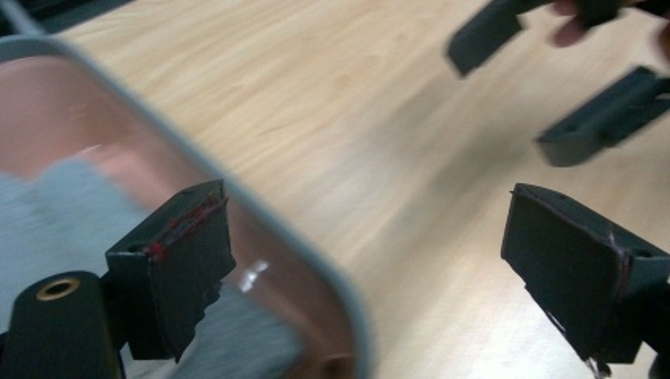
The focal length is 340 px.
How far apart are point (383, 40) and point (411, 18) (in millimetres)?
52

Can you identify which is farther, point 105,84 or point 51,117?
point 51,117

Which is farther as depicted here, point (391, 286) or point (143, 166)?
point (143, 166)

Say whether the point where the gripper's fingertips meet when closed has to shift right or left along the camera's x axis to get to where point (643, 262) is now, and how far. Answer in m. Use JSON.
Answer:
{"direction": "right", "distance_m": 0.045}

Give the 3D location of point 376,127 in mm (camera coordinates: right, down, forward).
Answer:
(34, -52, 282)

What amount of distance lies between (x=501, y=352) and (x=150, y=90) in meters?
0.334

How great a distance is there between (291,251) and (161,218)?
0.068 metres

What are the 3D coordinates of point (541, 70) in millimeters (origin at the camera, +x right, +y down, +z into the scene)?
(195, -113, 322)

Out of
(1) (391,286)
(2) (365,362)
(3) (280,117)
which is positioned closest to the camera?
(2) (365,362)

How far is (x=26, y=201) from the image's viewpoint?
238 millimetres

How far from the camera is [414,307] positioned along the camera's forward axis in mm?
205

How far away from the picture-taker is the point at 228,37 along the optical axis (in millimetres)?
346

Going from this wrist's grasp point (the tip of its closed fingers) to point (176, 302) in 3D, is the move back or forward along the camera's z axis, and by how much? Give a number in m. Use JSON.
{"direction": "back", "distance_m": 0.043}

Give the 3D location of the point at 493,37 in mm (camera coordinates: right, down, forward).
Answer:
(83, -80, 179)

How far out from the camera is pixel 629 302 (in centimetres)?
6.2

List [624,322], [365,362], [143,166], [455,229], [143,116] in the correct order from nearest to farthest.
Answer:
[624,322] < [365,362] < [143,116] < [455,229] < [143,166]

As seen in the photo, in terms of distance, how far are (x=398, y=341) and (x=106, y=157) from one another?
24.7 cm

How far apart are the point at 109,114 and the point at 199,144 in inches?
2.45

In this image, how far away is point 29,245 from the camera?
222mm

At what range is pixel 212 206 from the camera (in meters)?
0.085

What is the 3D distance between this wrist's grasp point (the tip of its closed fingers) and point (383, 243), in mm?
119

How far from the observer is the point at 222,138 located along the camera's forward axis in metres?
0.275

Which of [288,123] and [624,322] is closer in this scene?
[624,322]

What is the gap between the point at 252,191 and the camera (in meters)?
0.247

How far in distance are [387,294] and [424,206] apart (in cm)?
6.9

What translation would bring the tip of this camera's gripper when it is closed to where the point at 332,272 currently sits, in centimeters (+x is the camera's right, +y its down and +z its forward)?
(-1.0, 2.2, 0.9)

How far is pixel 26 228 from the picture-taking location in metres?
0.228
